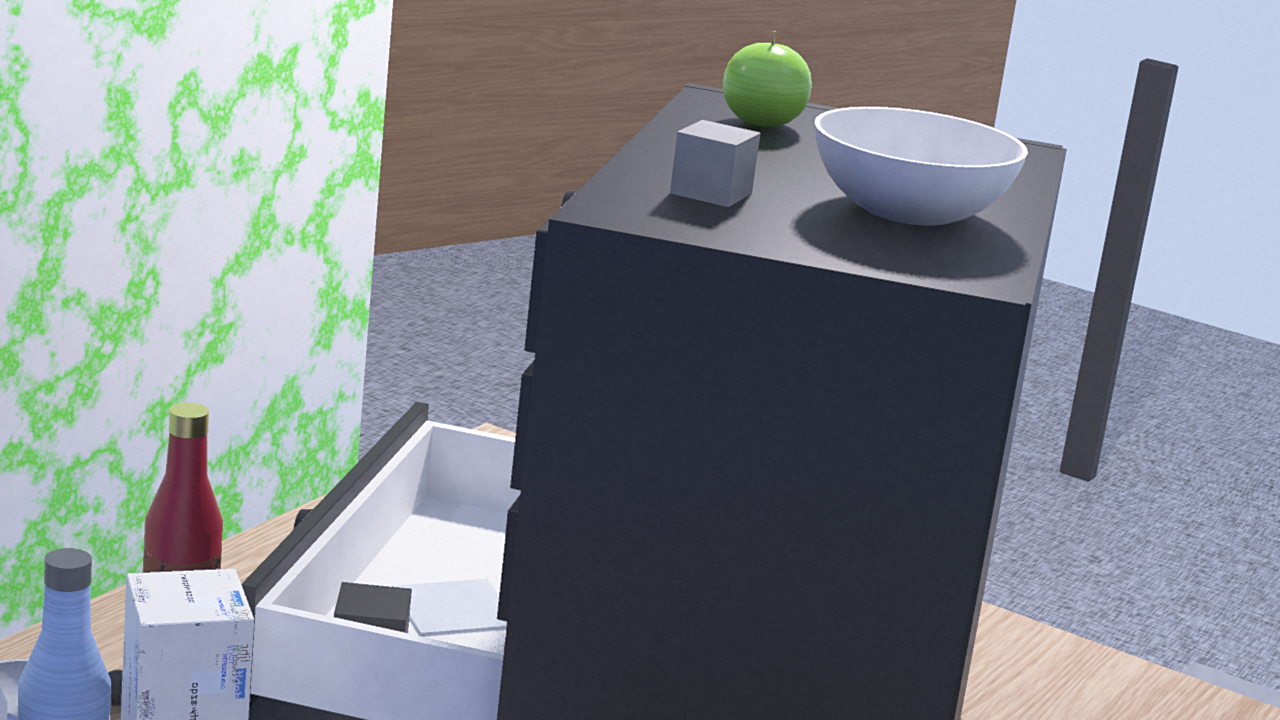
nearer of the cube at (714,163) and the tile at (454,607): the cube
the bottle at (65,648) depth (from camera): 146 centimeters
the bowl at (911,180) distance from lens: 142 centimeters
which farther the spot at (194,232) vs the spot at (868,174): the spot at (194,232)
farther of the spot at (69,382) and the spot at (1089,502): the spot at (1089,502)
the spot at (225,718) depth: 146 centimeters
